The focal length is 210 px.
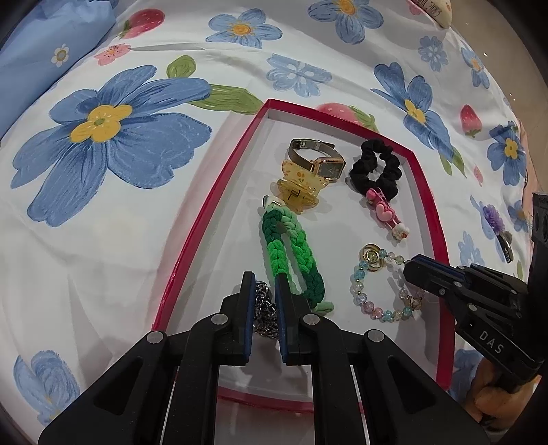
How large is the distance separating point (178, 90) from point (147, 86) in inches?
2.09

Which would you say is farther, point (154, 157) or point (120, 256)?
point (154, 157)

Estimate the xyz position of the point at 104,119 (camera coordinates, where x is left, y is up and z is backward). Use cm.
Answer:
(19.4, 12.8, -17.6)

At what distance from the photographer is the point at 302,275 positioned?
140 millimetres

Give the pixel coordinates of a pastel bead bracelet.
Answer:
(380,286)

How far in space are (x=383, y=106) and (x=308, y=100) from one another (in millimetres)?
162

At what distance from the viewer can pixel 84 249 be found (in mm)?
111

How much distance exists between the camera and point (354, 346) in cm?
6.6

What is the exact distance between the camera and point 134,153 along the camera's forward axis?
0.164 meters

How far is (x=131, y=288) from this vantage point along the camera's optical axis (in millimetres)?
114

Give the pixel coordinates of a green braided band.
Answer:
(291, 253)

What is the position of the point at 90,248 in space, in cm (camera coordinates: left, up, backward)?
(12.5, -1.7, -11.4)

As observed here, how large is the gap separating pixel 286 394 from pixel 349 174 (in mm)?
212

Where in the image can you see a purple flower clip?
(496, 226)

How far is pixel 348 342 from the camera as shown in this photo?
68 millimetres

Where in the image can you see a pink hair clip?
[385,213]

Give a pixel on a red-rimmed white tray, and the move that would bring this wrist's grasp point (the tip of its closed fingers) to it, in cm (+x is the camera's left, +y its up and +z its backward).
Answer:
(219, 186), offset (3.2, 6.3, -1.9)

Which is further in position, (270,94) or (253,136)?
(270,94)

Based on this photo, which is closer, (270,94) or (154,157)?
(154,157)

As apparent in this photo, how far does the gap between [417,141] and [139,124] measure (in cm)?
44.2

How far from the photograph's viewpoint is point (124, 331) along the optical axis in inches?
3.88

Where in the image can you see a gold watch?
(317,159)

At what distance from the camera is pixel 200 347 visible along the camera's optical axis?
0.062 m
